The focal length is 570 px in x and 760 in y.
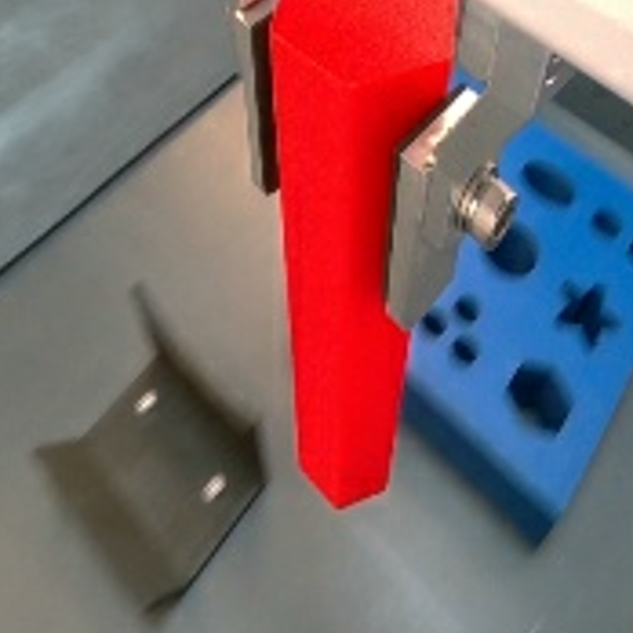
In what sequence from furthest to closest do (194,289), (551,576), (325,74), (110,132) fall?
(110,132)
(194,289)
(551,576)
(325,74)

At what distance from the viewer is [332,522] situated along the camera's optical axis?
1.296ft

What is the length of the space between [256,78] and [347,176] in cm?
3.0

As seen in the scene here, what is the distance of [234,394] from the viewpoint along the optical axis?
43.9 centimetres

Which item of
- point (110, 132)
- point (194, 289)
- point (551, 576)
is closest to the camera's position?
point (551, 576)

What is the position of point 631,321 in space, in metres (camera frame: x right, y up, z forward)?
(0.227, -0.003, 0.404)

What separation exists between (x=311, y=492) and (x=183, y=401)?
11.0 cm

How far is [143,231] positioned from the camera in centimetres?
51.0

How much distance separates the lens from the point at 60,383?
0.44m

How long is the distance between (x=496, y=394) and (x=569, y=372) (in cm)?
5.4

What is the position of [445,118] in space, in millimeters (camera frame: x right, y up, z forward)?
(25, 29, 109)

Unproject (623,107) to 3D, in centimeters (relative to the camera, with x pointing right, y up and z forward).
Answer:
(29.1, 14.9, 53.4)

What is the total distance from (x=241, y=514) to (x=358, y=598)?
0.09m

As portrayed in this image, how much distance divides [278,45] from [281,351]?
34.7 cm

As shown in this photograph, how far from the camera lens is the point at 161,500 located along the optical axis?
0.40m

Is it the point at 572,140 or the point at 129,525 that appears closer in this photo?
the point at 129,525

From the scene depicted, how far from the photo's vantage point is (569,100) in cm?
56.7

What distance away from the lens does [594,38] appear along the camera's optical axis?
0.211ft

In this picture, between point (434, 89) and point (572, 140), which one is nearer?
point (434, 89)

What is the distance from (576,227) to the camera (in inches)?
17.42

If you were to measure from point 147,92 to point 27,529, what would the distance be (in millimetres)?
318

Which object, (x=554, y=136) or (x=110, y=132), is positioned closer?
(x=554, y=136)

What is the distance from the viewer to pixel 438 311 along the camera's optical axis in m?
0.41
